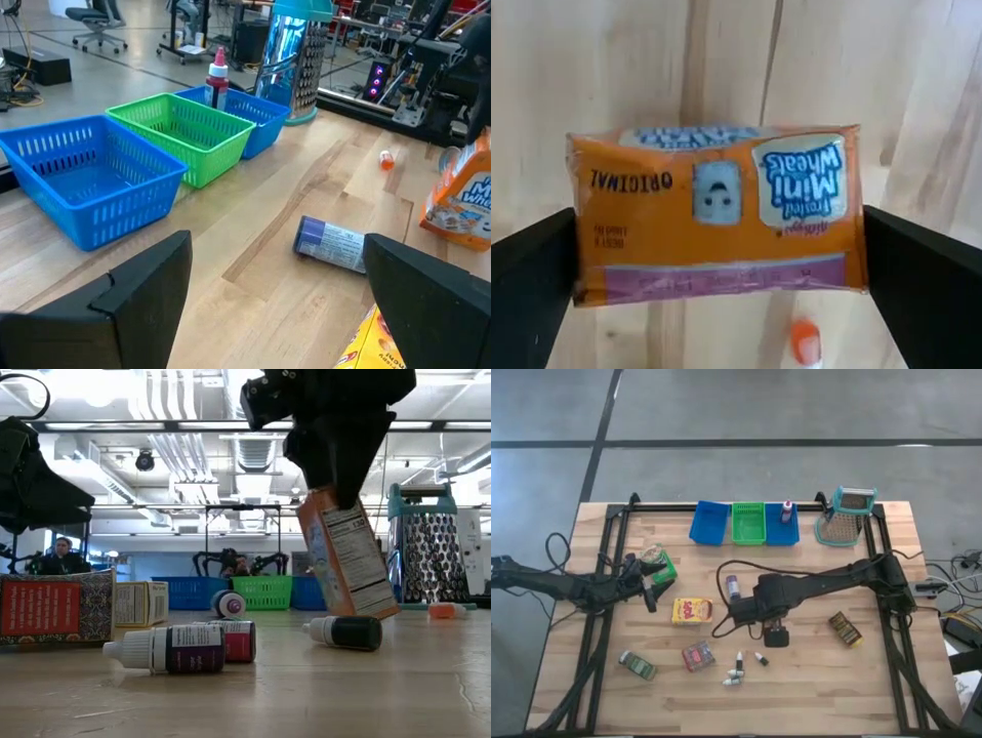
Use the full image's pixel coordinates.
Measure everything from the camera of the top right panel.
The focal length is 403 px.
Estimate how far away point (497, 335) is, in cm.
6.8
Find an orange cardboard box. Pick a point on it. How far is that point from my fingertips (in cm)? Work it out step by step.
Where the fingertips would meet: at (729, 229), depth ~ 10.9 cm
Orange cardboard box: at (717, 229), depth ~ 9.0 cm
Ahead = object depth - fingertip depth = 9.0 - 10.9 = -1.9 cm
Right of the fingertips ~ -0.5 cm
Down from the fingertips ~ -0.3 cm
Straight-line distance = sqrt(ahead**2 + right**2 + down**2) = sqrt((-1.9)**2 + (-0.5)**2 + (-0.3)**2) = 2.0 cm
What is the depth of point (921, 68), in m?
0.221
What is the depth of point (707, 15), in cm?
19.2
